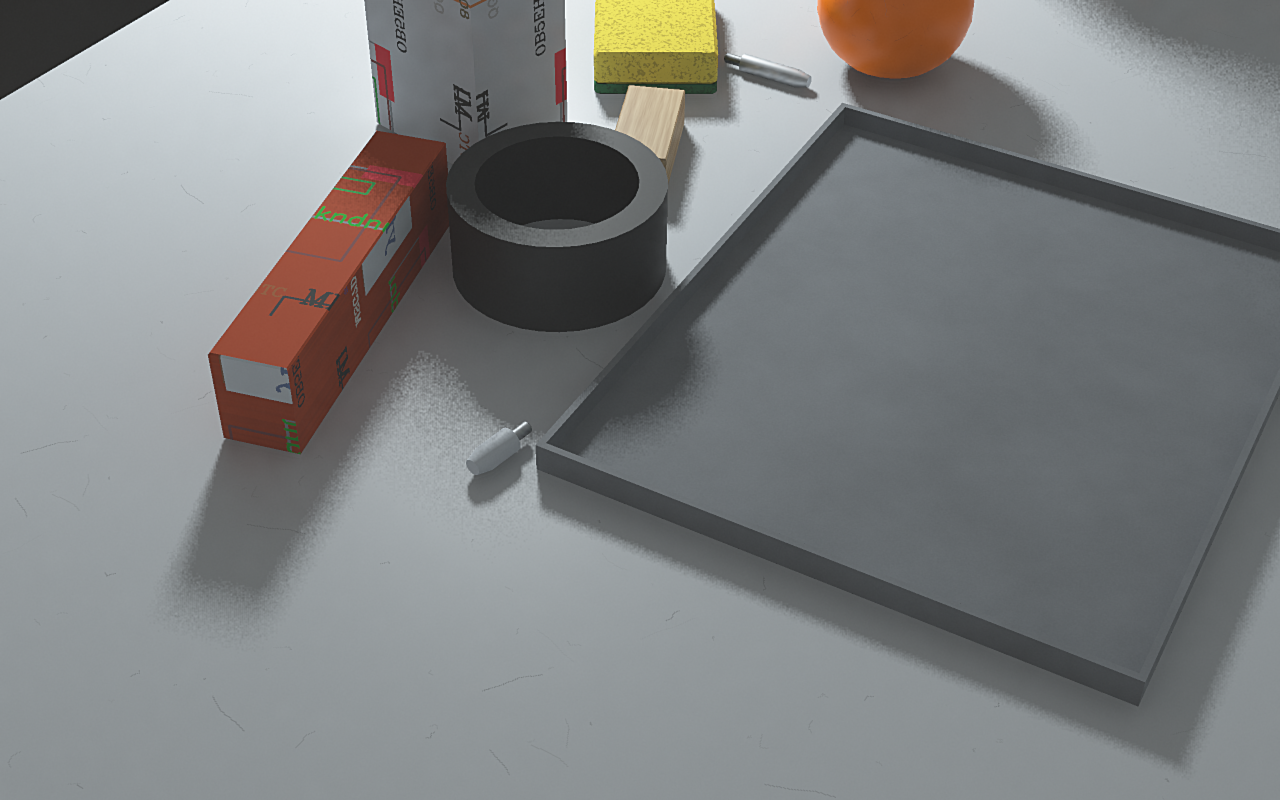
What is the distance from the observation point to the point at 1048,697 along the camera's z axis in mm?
677

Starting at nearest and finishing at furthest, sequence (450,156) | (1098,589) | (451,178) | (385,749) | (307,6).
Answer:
(385,749)
(1098,589)
(451,178)
(450,156)
(307,6)

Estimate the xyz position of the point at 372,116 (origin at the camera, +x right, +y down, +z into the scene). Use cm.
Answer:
(-14.2, -15.1, 97.5)

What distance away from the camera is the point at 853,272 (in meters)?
0.87

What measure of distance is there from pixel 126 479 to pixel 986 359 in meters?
0.38

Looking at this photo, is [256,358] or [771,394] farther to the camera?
[771,394]

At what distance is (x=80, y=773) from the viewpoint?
25.52 inches

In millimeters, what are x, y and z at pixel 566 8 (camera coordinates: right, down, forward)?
(-43, -227, 1064)

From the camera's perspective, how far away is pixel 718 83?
1.00 meters

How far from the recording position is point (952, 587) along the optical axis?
714 millimetres

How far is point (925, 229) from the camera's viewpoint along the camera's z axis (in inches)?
35.22

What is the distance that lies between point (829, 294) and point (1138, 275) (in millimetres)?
148

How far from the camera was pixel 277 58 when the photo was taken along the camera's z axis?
1.02 m

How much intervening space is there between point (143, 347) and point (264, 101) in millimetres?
210

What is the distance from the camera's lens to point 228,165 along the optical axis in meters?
0.94

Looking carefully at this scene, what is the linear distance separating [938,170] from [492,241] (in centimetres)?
25.3

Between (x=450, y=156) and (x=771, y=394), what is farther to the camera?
(x=450, y=156)
